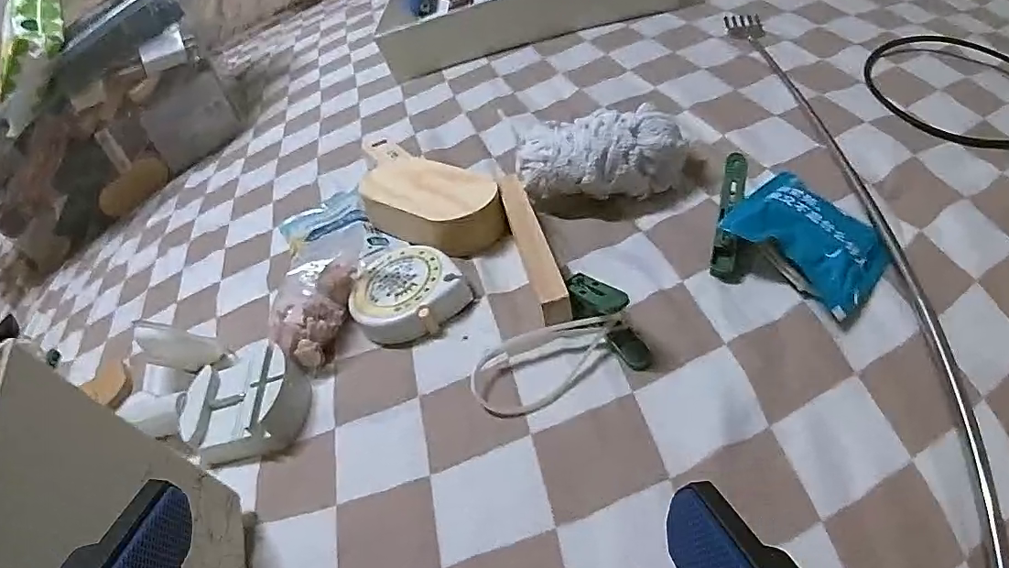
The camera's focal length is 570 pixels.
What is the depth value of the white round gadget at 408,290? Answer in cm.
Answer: 25.7
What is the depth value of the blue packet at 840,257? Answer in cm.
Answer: 17.2
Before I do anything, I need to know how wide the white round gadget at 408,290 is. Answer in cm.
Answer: 5.1
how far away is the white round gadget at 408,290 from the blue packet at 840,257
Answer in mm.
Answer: 185
